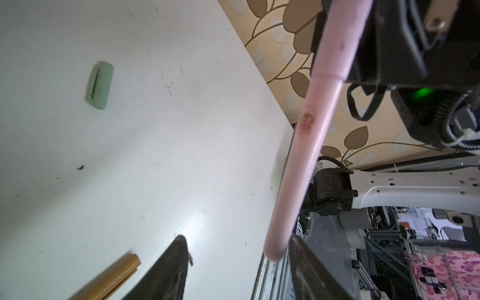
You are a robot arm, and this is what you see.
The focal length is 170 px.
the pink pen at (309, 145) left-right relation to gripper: right
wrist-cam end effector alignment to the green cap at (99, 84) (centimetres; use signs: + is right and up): -16.5, +6.3
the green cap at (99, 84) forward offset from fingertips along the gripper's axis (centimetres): 14.6
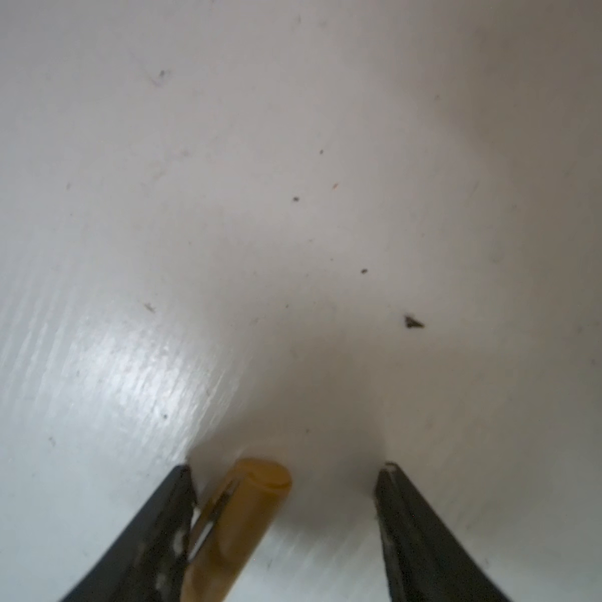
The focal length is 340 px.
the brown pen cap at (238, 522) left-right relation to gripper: left
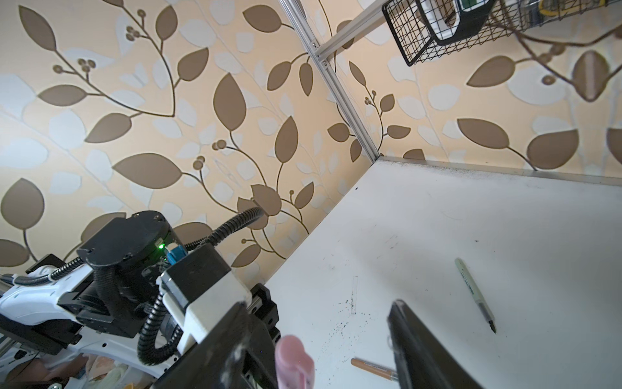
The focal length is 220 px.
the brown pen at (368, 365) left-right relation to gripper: right
